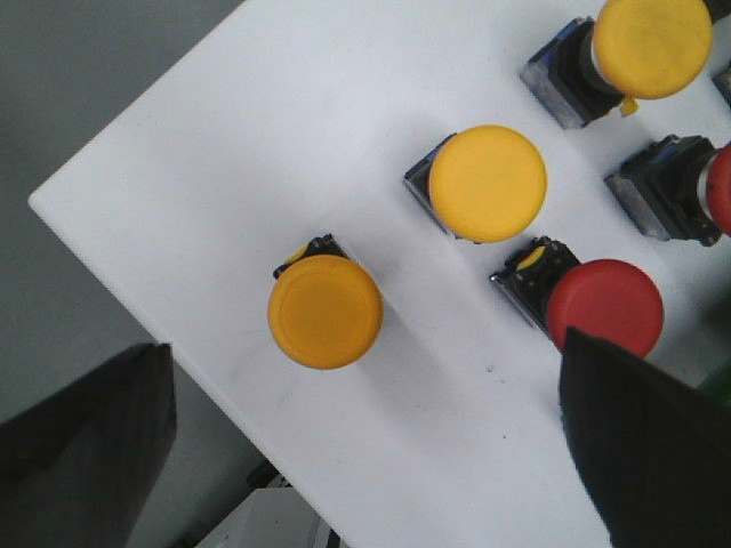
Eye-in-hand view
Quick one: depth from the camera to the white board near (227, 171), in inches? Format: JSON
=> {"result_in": 10.0}
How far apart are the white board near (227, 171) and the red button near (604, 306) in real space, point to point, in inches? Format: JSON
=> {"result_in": 6.5}
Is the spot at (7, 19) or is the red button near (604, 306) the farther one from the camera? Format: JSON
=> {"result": "spot at (7, 19)"}
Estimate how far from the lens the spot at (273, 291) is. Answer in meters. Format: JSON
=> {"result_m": 0.186}
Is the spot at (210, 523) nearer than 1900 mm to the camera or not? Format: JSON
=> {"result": true}
